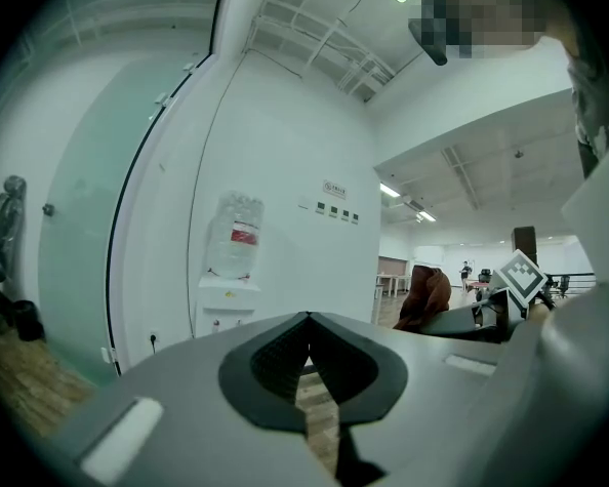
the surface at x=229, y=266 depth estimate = 695 mm
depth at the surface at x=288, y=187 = 1061 mm
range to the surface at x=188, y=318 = 750 mm
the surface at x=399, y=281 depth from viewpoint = 4302 mm
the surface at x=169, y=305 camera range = 709 mm
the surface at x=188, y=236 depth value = 777 mm
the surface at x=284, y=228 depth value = 1041 mm
